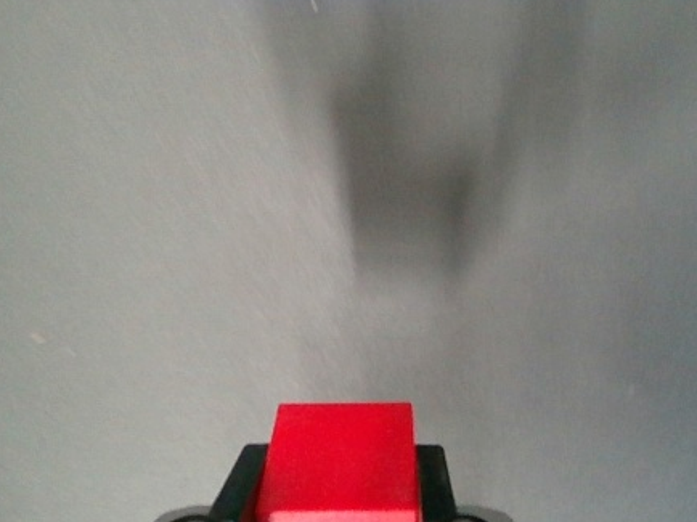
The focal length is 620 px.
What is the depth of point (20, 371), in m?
0.234
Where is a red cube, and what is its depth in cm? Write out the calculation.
Location: (339, 493)
Endpoints: (257, 505), (419, 505)
Size in the image = 419 - 257 = 162 px
True size: about 3.4 cm
Depth = focal length * true size / size in the image = 620 * 3.4 / 162 = 13.0 cm
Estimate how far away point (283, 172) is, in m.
0.190
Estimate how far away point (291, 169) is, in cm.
18.9
